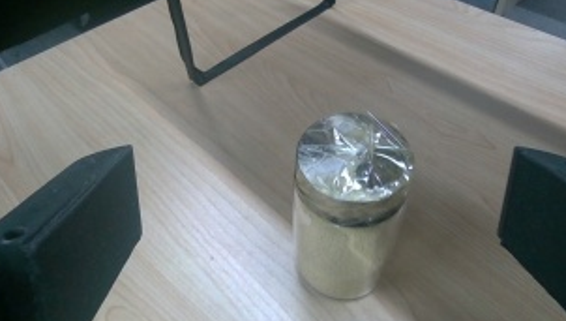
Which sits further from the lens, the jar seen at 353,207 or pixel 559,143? pixel 559,143
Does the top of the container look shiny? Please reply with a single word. Yes
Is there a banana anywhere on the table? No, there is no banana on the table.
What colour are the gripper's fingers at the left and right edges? The gripper's fingers are black.
